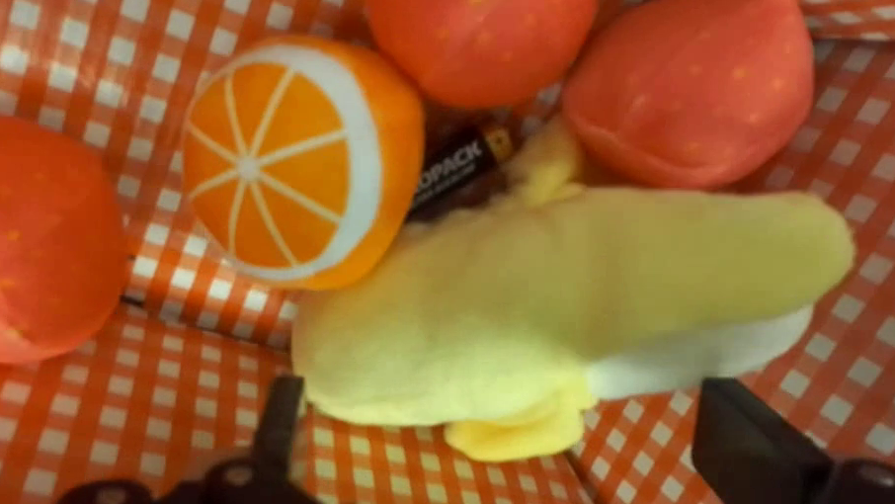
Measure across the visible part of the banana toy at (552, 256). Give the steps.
Real span ~ 6.4 cm
Edges: (512, 161), (613, 398)
Apparent span = sqrt((613 - 512)**2 + (398 - 161)**2) = 258 px
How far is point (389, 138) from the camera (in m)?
0.150
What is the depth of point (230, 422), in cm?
18.9
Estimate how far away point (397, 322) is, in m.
0.166
